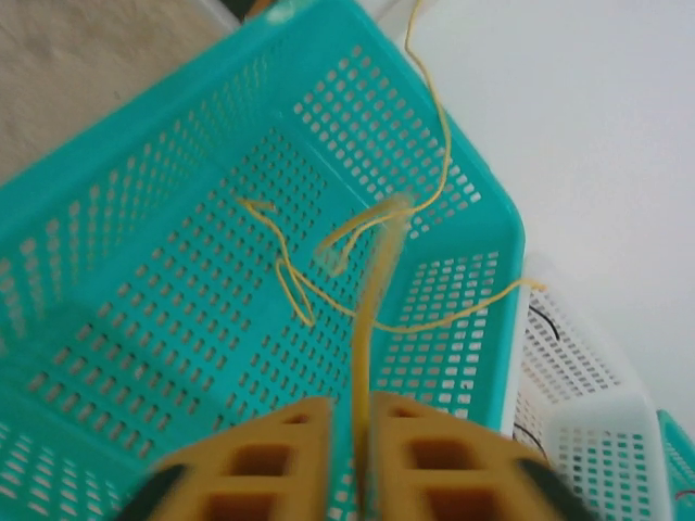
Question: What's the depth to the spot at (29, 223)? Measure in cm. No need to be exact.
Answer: 13 cm.

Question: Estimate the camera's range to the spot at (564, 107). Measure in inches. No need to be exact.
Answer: 16 in.

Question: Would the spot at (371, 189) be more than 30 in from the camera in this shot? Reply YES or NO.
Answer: NO.

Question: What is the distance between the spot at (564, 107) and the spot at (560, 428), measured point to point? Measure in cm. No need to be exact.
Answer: 35 cm.

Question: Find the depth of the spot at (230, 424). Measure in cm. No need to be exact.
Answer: 26 cm.

